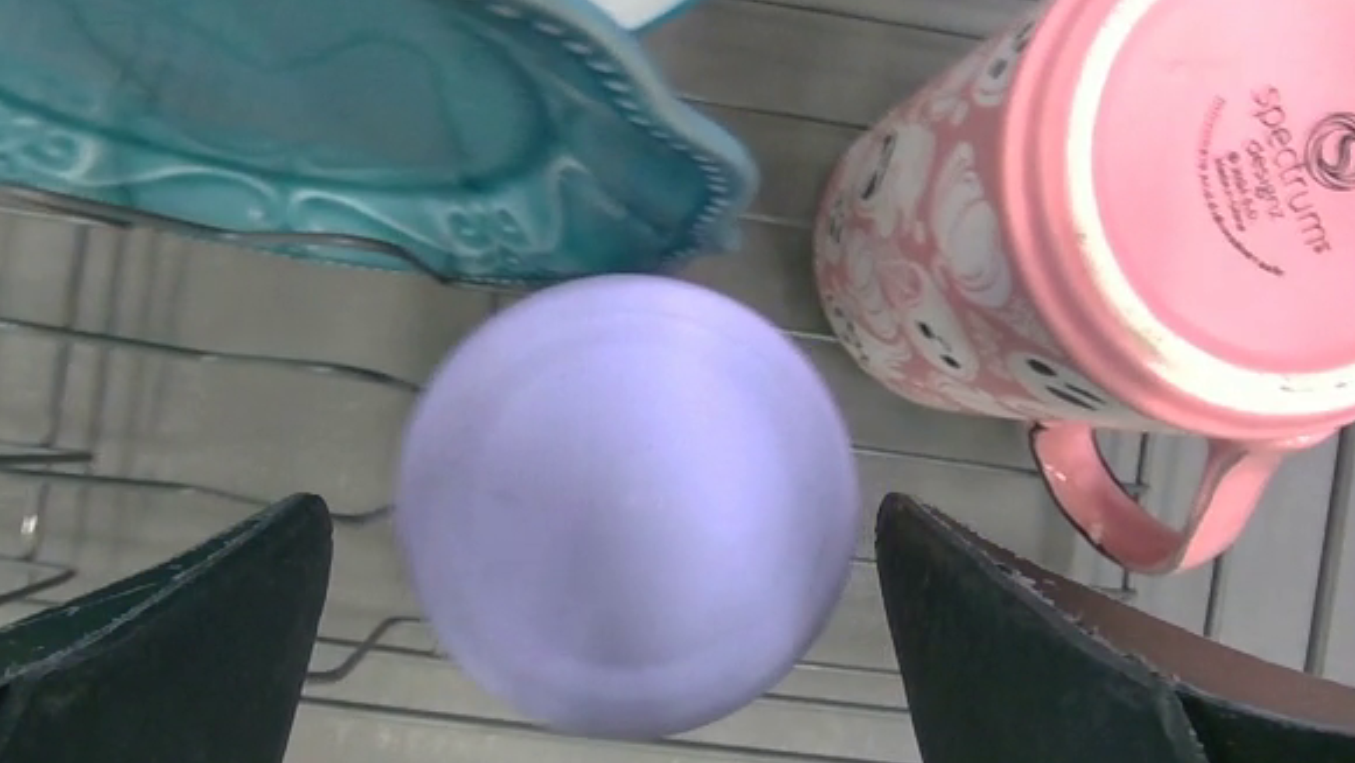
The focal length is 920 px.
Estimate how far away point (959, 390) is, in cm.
20.4
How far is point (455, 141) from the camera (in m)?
0.175
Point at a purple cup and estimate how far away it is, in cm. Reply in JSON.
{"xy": [628, 481], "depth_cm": 11.6}
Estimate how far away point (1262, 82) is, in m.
0.140
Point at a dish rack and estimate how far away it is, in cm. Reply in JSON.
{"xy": [103, 388], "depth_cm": 25.9}
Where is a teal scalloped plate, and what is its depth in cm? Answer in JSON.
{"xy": [213, 26], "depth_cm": 13.9}
